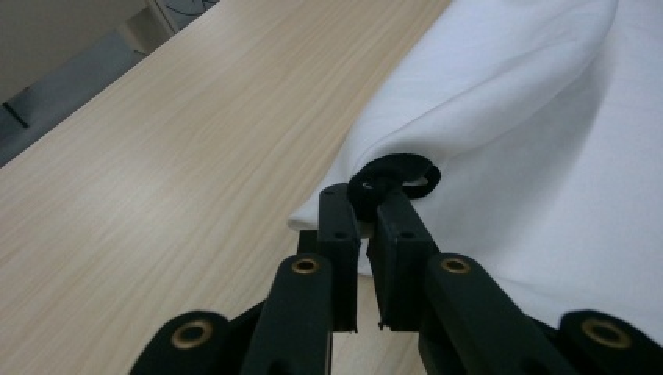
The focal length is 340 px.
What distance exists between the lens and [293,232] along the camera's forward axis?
8.01 inches

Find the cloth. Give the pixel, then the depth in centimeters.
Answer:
(508, 117), 15.1 centimeters

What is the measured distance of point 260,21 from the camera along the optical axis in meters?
0.367

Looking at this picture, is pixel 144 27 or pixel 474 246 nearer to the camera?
pixel 474 246

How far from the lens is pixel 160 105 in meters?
0.312

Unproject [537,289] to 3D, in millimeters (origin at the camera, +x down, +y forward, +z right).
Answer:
(45, 148, 91)

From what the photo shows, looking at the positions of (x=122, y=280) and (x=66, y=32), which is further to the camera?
(x=66, y=32)

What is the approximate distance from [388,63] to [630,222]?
19.2cm

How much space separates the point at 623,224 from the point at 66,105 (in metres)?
2.019

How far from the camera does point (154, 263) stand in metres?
0.211

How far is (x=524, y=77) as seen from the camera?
150 millimetres

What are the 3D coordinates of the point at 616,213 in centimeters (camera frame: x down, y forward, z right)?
(1.3, 16.9, 14.4)

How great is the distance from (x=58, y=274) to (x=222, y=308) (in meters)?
0.127

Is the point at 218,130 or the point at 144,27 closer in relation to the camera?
the point at 218,130

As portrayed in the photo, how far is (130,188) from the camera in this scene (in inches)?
10.05

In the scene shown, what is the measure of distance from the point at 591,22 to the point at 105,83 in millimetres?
1949

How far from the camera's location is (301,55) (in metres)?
0.312

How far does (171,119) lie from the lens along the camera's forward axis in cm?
29.5
